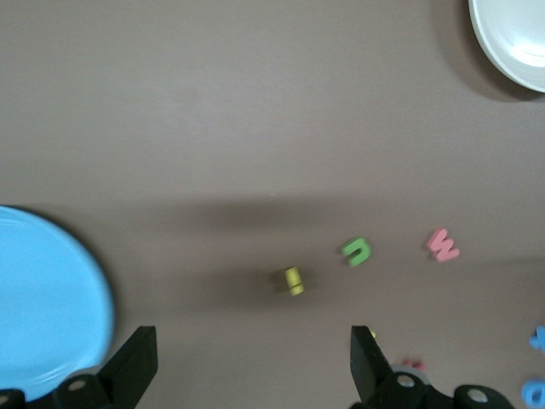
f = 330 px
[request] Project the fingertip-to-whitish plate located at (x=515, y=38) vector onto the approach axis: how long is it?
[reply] 0.170 m
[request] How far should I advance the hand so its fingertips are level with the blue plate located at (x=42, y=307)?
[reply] 0.136 m
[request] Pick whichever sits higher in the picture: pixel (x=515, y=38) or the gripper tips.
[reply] pixel (x=515, y=38)
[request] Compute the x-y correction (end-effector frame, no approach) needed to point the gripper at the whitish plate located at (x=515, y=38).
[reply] 0.241 m right / 0.211 m up
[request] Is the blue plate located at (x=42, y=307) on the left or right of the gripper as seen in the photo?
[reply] left
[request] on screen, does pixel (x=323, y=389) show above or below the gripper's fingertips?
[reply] below
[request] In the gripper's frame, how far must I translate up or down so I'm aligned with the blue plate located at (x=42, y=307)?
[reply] 0.042 m down
